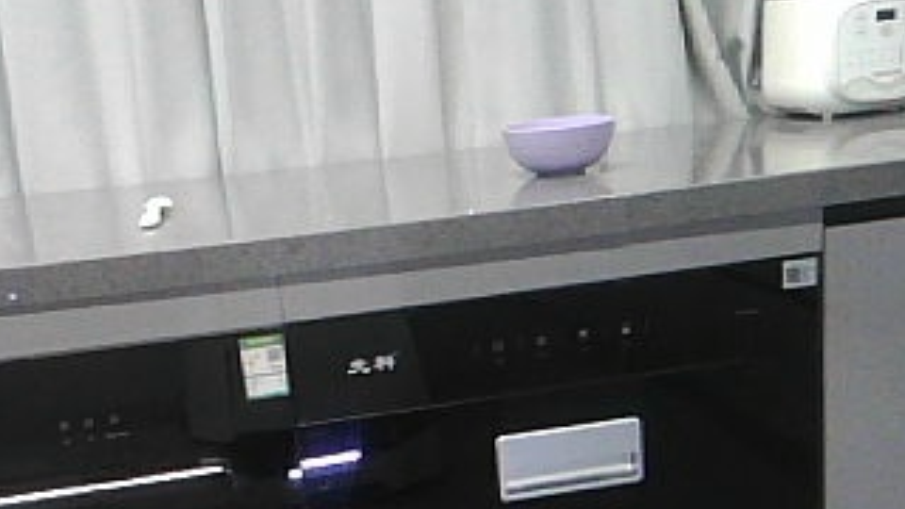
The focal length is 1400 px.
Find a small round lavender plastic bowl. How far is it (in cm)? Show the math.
Location: (567, 142)
Edge pixels: (507, 144), (609, 144)
Span in the image = 609 - 507 = 102 px
Physical span: about 11.5 cm
Depth = focal length * physical span / span in the image = 1400 * 11.5 / 102 = 157.8 cm
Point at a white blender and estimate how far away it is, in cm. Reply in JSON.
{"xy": [844, 15], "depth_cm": 185.8}
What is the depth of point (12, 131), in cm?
191.3
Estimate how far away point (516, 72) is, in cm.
200.8
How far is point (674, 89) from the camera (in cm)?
205.4
